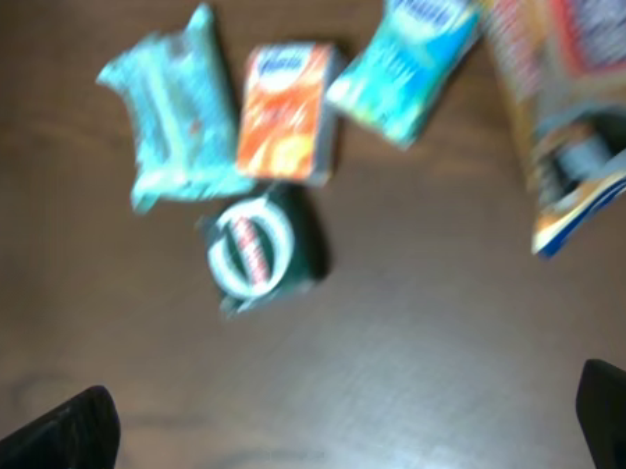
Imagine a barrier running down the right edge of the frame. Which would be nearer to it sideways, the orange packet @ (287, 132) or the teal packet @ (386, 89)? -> the teal packet
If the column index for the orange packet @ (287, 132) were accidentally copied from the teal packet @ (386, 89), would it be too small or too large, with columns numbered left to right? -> too large
